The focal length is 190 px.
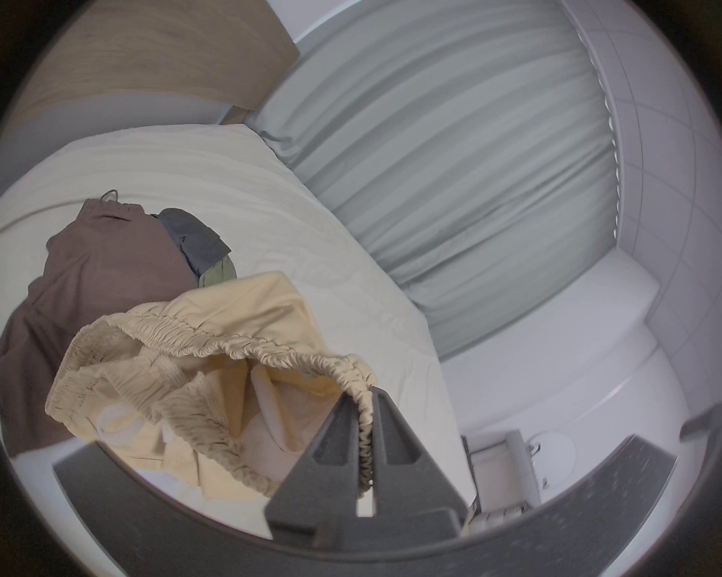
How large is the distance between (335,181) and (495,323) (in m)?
1.995

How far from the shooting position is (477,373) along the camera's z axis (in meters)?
1.810

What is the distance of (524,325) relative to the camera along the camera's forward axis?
170.9cm

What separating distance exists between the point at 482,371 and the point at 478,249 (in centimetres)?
133.6

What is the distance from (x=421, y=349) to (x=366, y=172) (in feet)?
3.641

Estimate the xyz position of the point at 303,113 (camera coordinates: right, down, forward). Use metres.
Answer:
(-0.290, -0.899, 0.761)

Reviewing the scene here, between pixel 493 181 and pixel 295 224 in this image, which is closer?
pixel 295 224

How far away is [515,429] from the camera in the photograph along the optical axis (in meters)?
1.525

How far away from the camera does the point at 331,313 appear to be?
1.913 feet

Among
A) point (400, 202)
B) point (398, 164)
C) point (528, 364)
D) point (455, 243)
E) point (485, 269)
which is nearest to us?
point (398, 164)

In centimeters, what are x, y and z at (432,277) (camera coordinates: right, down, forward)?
(56.8, -9.0, 148.6)

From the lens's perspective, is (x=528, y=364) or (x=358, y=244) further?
(x=528, y=364)

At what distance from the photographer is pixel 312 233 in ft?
2.528

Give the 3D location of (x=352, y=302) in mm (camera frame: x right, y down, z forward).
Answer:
(-31, 52, 731)

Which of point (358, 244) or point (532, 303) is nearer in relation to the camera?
point (358, 244)

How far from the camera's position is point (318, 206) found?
1.019 meters

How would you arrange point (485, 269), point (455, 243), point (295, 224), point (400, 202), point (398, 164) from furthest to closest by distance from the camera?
point (485, 269) > point (455, 243) > point (400, 202) > point (398, 164) > point (295, 224)

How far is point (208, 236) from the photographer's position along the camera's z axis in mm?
296

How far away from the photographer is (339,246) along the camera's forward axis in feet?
3.083

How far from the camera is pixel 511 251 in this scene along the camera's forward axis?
1300 mm

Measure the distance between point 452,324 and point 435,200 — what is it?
1217 mm

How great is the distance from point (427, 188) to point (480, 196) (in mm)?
379

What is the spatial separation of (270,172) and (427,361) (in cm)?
131.6
